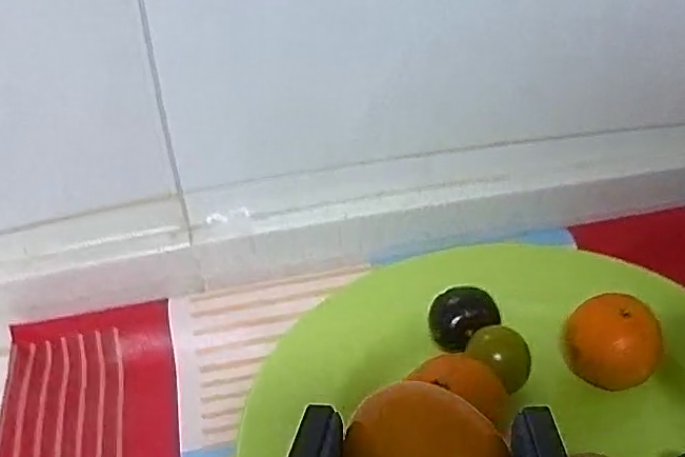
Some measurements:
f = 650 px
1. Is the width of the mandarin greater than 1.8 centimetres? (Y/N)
Y
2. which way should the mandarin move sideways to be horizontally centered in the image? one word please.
left
